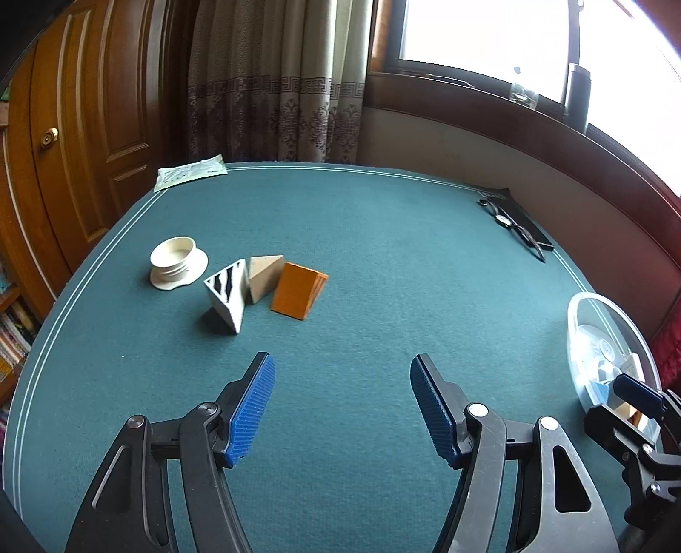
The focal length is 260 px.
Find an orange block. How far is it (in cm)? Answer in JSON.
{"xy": [299, 286], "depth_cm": 20.7}
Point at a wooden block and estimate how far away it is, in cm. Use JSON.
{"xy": [266, 269], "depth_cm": 20.4}
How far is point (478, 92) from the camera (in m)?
0.42
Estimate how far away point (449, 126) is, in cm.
51.6
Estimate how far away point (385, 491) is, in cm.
11.8
